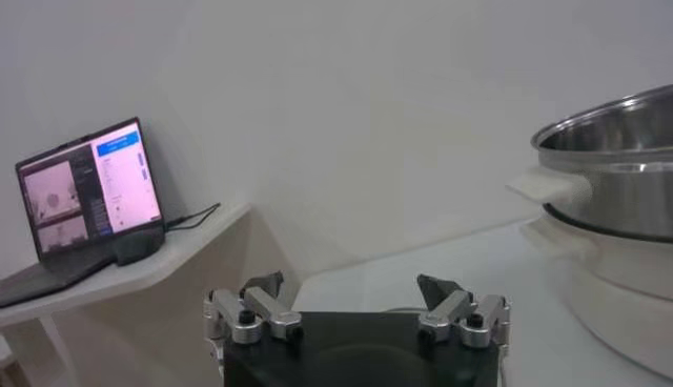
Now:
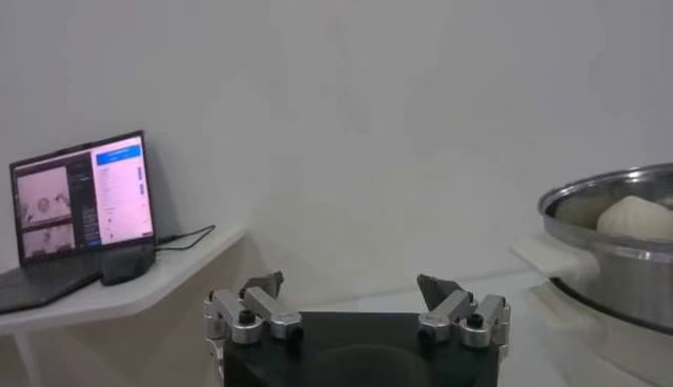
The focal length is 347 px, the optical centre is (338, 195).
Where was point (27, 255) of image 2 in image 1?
[44, 249]
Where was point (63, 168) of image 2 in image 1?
[66, 163]
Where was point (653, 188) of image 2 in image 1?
[650, 114]
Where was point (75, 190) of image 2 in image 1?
[80, 183]
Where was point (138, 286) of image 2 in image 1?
[150, 263]
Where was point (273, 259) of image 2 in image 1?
[280, 229]
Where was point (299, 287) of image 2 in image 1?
[306, 255]
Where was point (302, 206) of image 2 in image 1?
[303, 176]
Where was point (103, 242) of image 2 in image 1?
[114, 230]
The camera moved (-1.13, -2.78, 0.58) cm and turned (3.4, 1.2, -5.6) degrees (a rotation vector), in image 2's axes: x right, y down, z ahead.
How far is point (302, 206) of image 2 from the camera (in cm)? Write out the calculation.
In image 1: (303, 176)
Lens distortion: small
With the camera's turn undone = (303, 176) rotated by (-3.4, -1.2, 5.6) degrees = (297, 193)
Parallax in y = 193 - 206 = -13 px
Pixels from centre = 193 - 195 = -2 px
Depth = (focal length × move down - pixels from centre × move ahead) / parallax = (347 × (-2.78) - (-2) × 0.58) / (-13) = (-964.66 - (-1.16)) / (-13) = -963.5 / (-13) = 74.1 cm
